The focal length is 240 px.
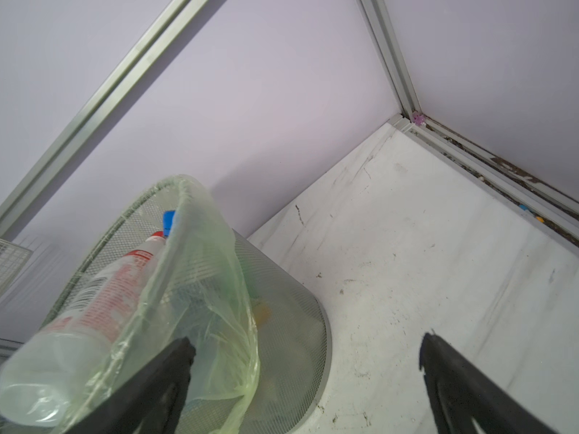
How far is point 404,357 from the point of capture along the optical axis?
0.988 feet

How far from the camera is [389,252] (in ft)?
1.254

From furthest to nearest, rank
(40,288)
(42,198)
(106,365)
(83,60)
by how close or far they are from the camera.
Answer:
(40,288) → (42,198) → (83,60) → (106,365)

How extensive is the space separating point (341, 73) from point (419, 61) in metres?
0.148

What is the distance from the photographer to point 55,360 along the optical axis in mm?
167

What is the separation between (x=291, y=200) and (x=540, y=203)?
48.7 centimetres

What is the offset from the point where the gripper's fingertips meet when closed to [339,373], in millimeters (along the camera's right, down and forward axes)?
(66, 156, 245)

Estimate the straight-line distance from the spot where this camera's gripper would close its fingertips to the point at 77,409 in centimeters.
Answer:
14.8

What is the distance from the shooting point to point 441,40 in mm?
338

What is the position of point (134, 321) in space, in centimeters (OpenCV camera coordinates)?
(-9.7, 6.1, 16.1)

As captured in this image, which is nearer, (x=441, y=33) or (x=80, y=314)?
(x=80, y=314)

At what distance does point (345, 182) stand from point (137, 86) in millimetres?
424

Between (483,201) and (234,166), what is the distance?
0.477 meters

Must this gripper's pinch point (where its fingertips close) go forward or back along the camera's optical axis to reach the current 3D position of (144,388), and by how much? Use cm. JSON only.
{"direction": "back", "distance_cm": 2.3}

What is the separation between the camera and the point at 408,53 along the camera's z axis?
0.444 m

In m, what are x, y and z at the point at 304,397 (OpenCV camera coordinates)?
(0.021, 0.217, 0.318)

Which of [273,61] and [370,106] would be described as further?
[370,106]

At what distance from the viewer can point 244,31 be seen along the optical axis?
42.3cm

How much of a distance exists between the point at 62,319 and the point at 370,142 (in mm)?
549

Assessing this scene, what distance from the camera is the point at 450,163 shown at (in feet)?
1.297

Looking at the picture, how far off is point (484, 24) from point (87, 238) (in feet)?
2.665

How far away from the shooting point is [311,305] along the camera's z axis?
1.225 feet

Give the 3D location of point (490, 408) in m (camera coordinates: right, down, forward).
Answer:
(0.050, 0.045, 0.059)

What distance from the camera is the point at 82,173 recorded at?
0.506 m

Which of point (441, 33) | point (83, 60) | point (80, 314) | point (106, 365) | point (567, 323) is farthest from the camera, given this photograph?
point (83, 60)

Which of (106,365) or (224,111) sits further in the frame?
(224,111)

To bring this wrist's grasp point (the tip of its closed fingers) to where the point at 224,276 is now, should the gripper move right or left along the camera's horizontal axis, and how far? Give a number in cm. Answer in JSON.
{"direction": "left", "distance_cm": 6.3}
